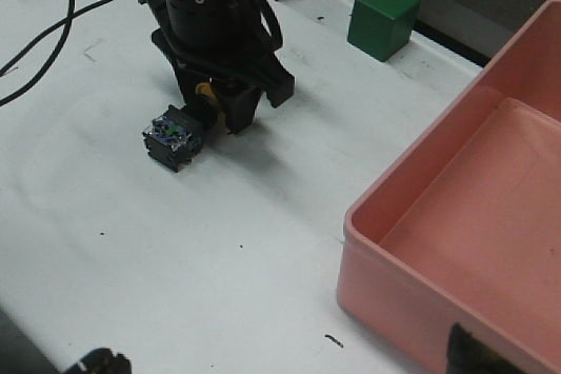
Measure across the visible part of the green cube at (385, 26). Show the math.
Real size: about 6.2 cm
Endpoints: (350, 19), (410, 32)
Apparent size = sqrt((410 - 350)^2 + (32 - 19)^2) = 61 px
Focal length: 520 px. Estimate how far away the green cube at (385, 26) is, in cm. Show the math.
Distance = focal length * real size / apparent size = 520 * 6.2 / 61 = 52.9 cm
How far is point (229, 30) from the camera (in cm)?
37.2
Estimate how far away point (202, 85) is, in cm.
43.7
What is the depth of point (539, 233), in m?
0.425
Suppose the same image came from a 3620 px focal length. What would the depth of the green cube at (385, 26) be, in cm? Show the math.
Distance = focal length * real size / apparent size = 3620 * 6.2 / 61 = 367.9 cm
